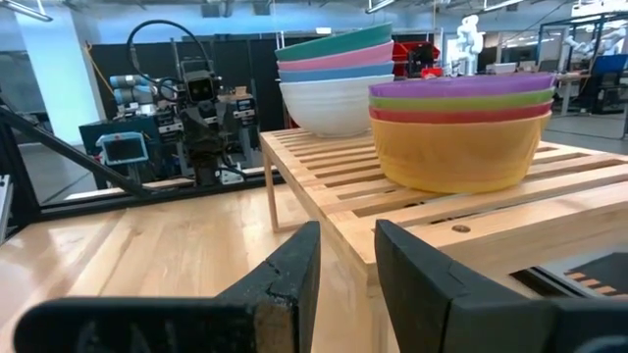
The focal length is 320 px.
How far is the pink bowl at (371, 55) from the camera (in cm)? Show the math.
Actual size ≈ 12.0 cm
Opposite edges: (288, 70), (391, 50)
Size in pixels = sqrt((391 - 288)^2 + (70 - 50)^2) = 105 px
Distance = focal length * actual size / size in pixels = 320 * 12.0 / 105 = 36.6 cm
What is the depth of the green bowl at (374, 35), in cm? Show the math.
Actual size ≈ 13.0 cm
Opposite edges: (278, 57), (391, 32)
Size in pixels = sqrt((391 - 278)^2 + (57 - 32)^2) = 116 px
Distance = focal length * actual size / size in pixels = 320 * 13.0 / 116 = 35.9 cm
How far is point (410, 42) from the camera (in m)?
4.708
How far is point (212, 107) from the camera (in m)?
0.583
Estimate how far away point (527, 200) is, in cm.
19.3
